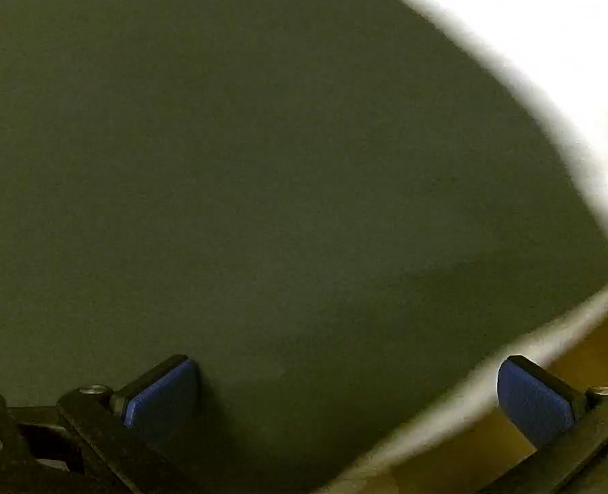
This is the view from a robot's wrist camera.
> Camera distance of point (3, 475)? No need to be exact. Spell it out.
Six centimetres.
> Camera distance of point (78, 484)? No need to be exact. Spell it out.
Six centimetres.
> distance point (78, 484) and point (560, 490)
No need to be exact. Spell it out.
Seven centimetres.
